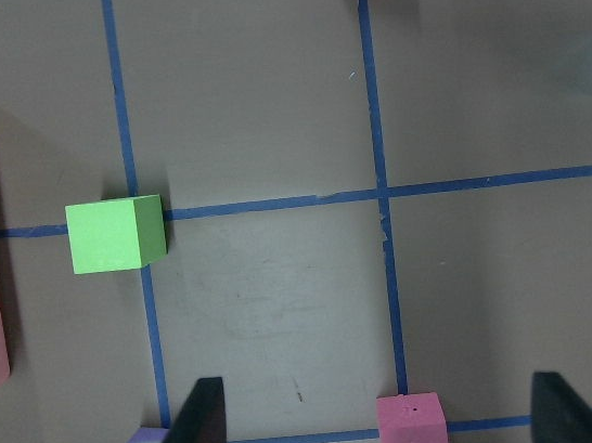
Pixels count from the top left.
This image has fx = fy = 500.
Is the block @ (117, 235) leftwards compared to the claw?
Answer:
yep
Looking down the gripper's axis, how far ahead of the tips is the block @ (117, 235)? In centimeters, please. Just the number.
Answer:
26.9
